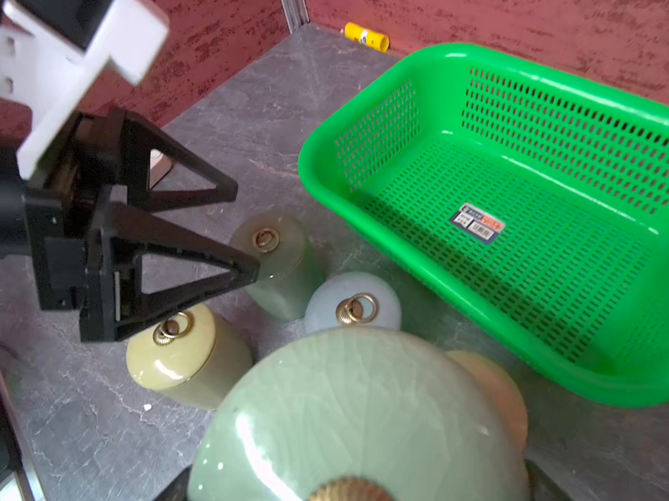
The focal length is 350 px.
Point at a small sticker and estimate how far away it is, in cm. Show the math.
Location: (472, 220)
Edges: (458, 210), (498, 235)
Size in the image = √((498 - 458)² + (235 - 210)²) = 47 px
Real size ≈ 5.3 cm
Distance = focal length × real size / size in the image = 350 × 5.3 / 47 = 39.5 cm
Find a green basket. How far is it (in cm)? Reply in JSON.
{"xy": [645, 207], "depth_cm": 36.0}
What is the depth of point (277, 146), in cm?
54.1
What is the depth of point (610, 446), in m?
0.28
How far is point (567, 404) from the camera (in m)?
0.30
